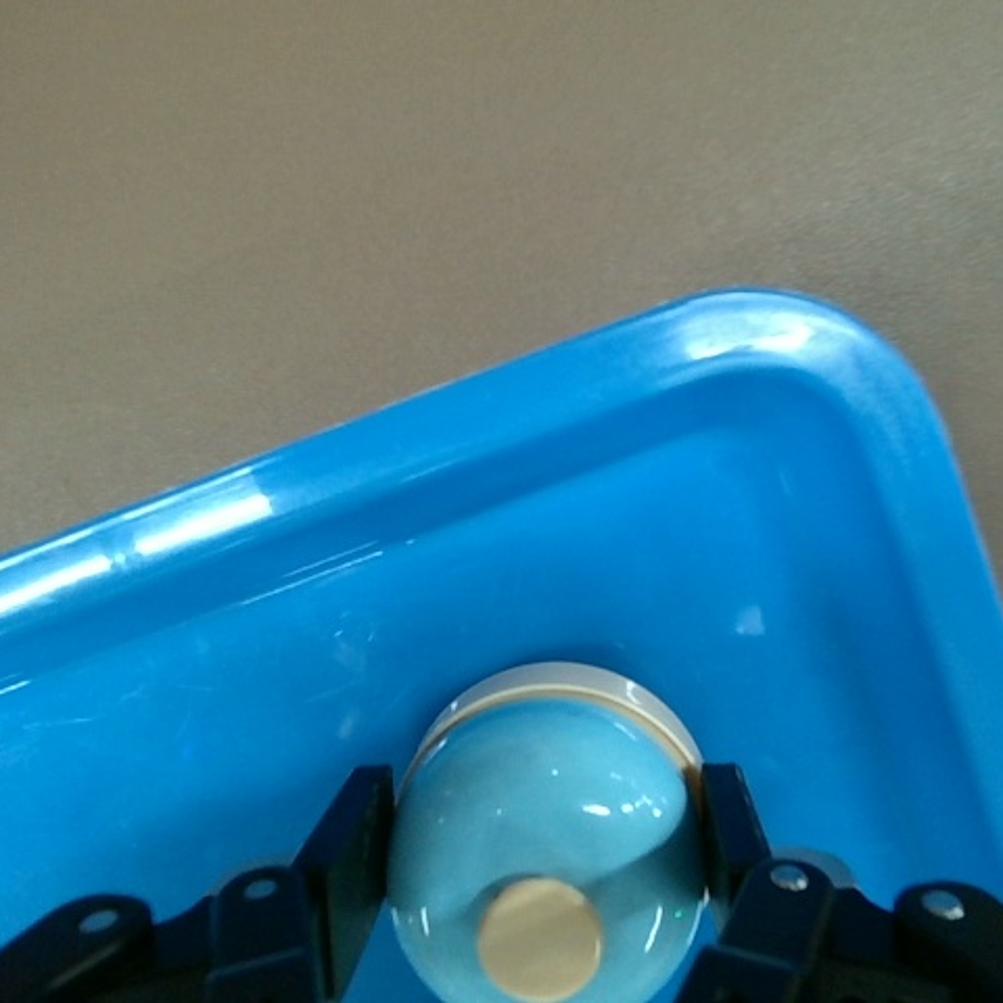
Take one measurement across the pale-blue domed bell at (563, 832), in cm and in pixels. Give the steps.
Physical size ~ 5.4 cm
Endpoints: (393, 832), (701, 832)
Size in pixels = 701 - 393 = 308 px
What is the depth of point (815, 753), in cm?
17.4
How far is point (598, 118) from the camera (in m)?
0.17
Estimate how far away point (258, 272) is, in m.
0.17
